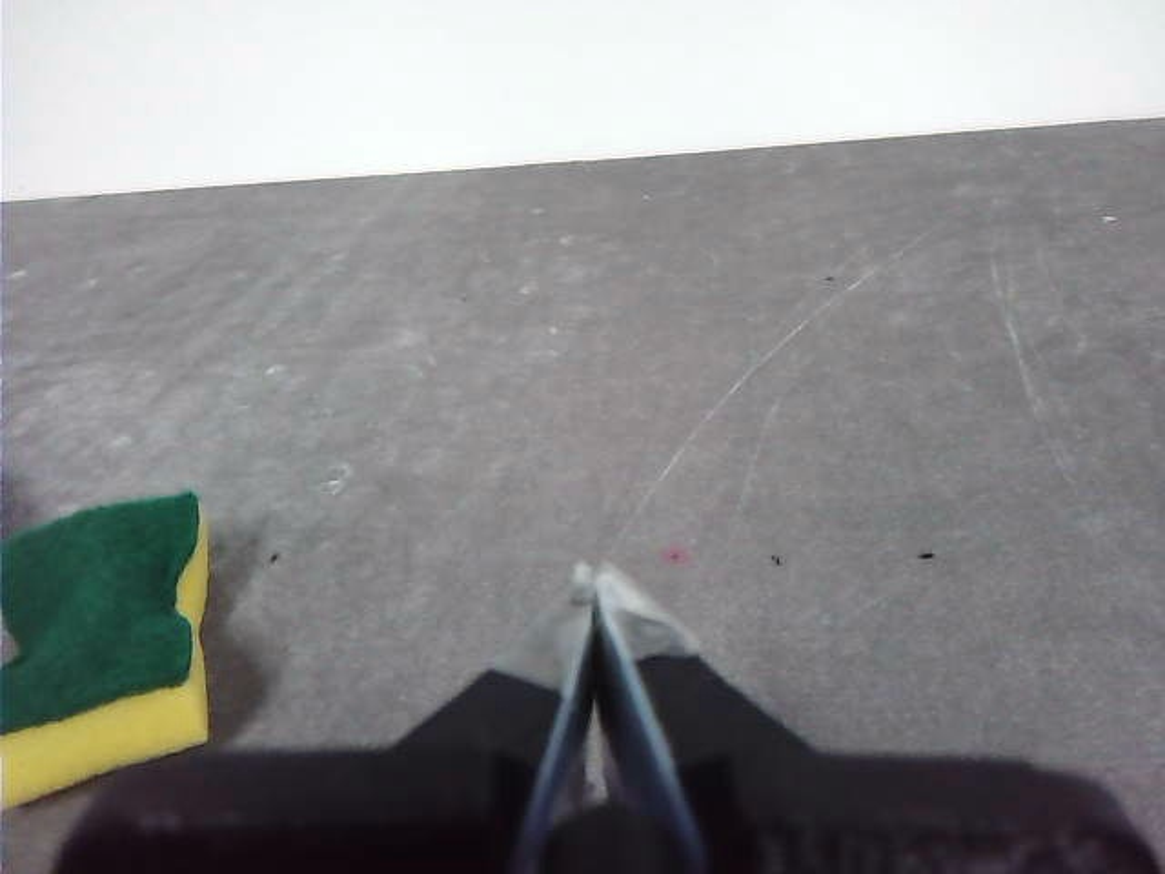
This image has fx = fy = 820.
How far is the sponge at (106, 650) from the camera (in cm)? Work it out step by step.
Actual span ≈ 5.7 cm
Opposite edges: (19, 650), (201, 650)
Apparent span = 201 - 19 = 182 px
Depth = focal length * actual span / apparent span = 820 * 5.7 / 182 = 25.7 cm
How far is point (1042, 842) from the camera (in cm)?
5.3
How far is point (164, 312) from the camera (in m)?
0.543
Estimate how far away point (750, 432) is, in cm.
37.2
